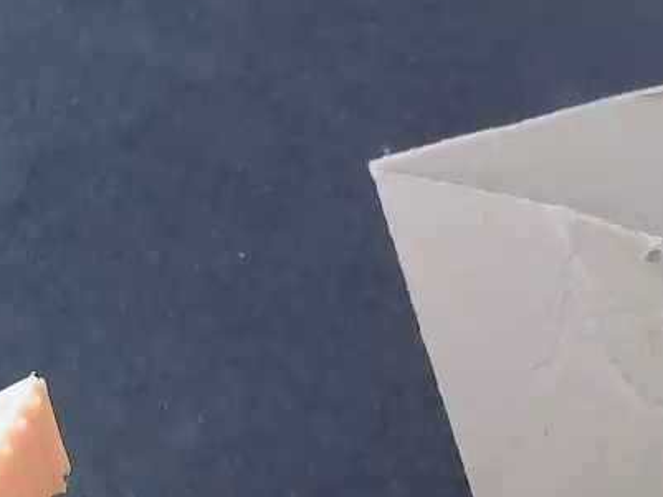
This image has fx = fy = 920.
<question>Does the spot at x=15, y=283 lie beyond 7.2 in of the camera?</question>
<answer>yes</answer>
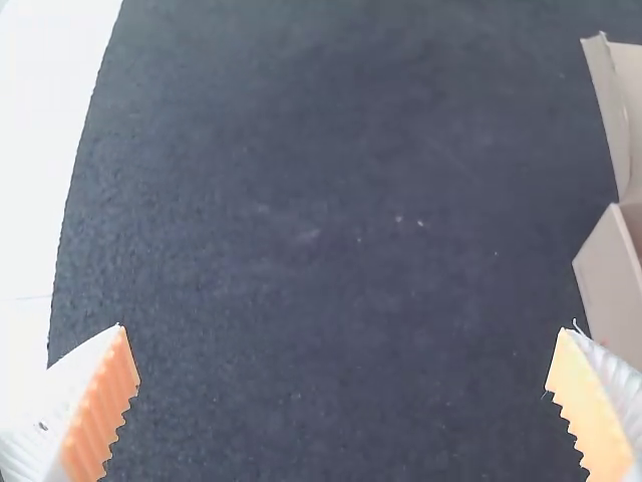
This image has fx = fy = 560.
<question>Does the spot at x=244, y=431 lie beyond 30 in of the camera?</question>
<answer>no</answer>
